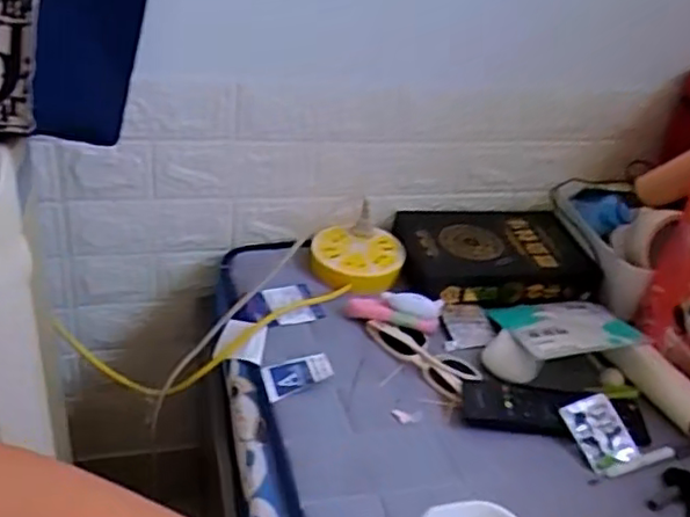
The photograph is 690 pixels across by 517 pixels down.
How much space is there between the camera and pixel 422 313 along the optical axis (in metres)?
0.824

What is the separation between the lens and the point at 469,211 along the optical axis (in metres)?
1.005

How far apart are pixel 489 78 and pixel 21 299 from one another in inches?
27.97

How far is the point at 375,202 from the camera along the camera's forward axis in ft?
3.217

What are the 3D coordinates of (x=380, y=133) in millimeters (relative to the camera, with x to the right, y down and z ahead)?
(47, -162, 937)

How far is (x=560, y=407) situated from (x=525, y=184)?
1.299 ft

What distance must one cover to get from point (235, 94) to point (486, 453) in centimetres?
48.6

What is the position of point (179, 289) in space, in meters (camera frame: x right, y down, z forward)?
(-0.222, 0.041, 0.973)

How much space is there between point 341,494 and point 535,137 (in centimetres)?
59.4

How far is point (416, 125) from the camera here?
0.954 metres

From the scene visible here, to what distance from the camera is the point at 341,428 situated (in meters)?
0.693

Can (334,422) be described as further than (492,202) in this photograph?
No

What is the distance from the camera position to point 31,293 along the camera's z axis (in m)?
0.633

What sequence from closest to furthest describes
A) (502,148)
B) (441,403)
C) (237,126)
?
(441,403) < (237,126) < (502,148)

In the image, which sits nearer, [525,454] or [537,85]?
[525,454]

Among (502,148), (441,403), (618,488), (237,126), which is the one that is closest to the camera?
(618,488)

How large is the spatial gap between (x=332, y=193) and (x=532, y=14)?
359 millimetres

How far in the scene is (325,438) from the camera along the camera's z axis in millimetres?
680

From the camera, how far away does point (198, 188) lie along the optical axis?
0.908m

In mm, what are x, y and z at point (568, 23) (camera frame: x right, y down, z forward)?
(308, -323, 988)

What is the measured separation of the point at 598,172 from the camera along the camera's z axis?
3.375 feet

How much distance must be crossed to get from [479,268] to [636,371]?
0.716ft
